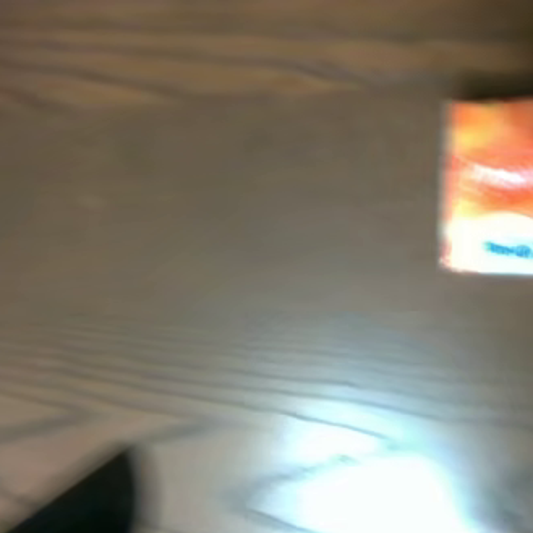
Q: If you swept your gaze across the photo from one side edge to the other, which edge, right or left, should you start from to reach the orange box located at (507, 140) as early as possible?
[A] left [B] right
A: B
Q: Turn this picture through a full turn: is the orange box located at (507, 140) then on the left or right of it?
[A] left [B] right
A: B
